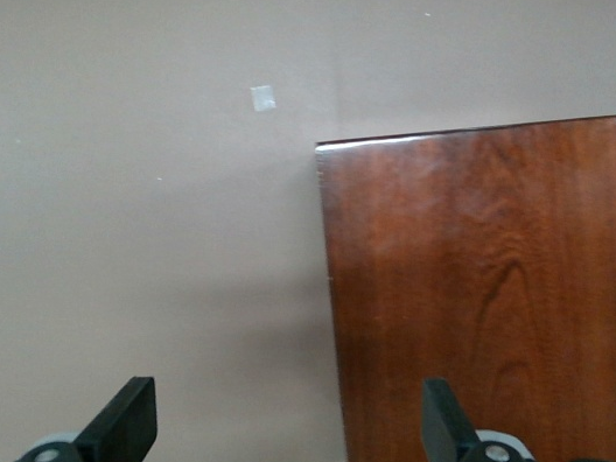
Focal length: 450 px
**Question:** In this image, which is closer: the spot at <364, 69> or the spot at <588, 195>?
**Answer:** spot at <588, 195>

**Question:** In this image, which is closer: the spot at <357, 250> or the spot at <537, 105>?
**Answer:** spot at <357, 250>

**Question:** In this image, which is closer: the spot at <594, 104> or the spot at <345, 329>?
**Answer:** spot at <345, 329>

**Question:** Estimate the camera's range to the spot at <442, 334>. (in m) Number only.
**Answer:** 0.386

